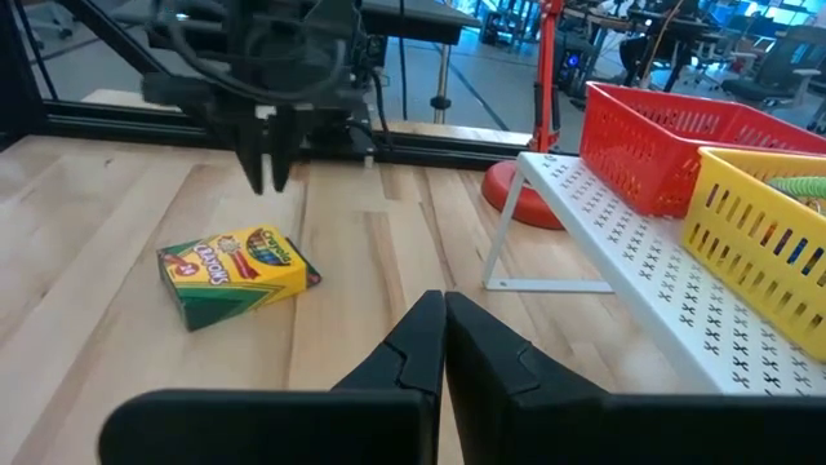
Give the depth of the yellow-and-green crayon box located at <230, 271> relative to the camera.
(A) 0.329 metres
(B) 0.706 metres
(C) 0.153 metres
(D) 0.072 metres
A
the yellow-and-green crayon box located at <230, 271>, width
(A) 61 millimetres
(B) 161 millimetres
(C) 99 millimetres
C
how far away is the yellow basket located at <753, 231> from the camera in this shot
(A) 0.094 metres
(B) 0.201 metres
B
